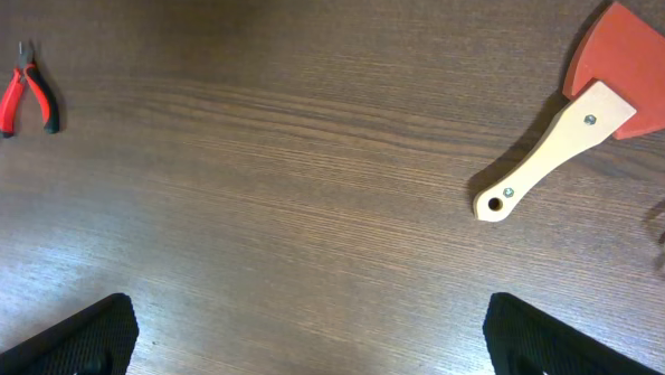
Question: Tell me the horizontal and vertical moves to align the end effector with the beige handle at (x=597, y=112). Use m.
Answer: 0.213m to the right and 0.006m up to line up with the beige handle at (x=597, y=112).

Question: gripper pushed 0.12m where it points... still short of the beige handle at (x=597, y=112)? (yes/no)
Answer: yes

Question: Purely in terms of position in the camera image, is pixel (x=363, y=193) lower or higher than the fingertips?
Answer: In the camera image, pixel (x=363, y=193) appears higher than the fingertips.

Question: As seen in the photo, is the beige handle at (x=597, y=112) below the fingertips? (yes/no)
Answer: No.

